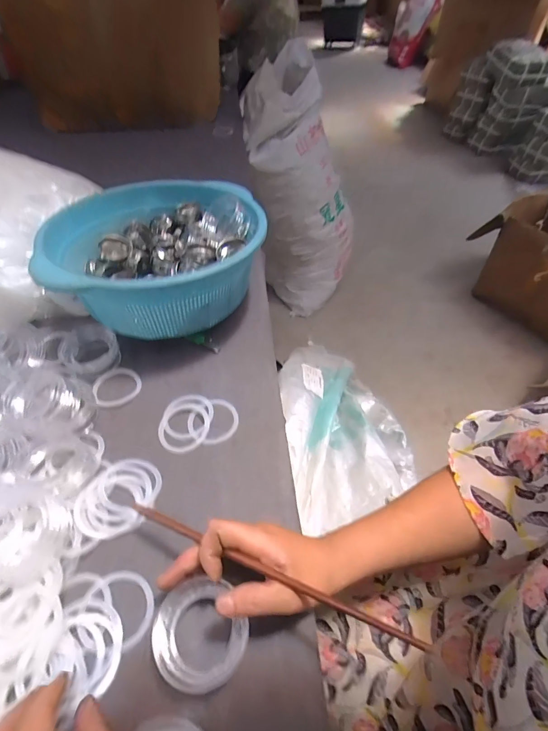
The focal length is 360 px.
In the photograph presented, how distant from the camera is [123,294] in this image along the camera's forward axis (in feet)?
1.305

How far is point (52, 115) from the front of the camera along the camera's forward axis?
1.016 m

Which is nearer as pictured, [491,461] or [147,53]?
[491,461]

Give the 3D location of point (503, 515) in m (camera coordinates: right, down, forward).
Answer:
(0.191, 0.124, 0.301)

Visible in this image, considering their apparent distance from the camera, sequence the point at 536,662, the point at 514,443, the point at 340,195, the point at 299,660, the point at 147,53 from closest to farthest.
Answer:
the point at 536,662 < the point at 299,660 < the point at 514,443 < the point at 147,53 < the point at 340,195

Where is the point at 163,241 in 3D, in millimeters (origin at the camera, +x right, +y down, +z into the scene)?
(-165, -186, 543)

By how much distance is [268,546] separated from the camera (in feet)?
0.891

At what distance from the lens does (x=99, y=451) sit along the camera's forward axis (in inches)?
15.50

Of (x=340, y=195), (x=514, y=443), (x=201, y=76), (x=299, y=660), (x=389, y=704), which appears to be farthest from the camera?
(x=340, y=195)

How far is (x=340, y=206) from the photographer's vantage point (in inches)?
56.41

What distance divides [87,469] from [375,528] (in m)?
0.288

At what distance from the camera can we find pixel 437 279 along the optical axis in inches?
71.49

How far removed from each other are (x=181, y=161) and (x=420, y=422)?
1.203m

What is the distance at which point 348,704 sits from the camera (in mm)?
366

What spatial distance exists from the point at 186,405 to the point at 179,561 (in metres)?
0.179

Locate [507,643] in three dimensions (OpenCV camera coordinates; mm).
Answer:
(160, 191, 249)

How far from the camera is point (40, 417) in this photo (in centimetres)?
37.7

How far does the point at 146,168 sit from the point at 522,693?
4.313 ft

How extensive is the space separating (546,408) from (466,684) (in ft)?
0.818

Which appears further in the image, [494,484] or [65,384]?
[65,384]

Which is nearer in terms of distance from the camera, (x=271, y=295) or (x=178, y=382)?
(x=178, y=382)

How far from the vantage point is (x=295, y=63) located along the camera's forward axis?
1.214 meters

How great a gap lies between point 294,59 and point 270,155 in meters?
0.379
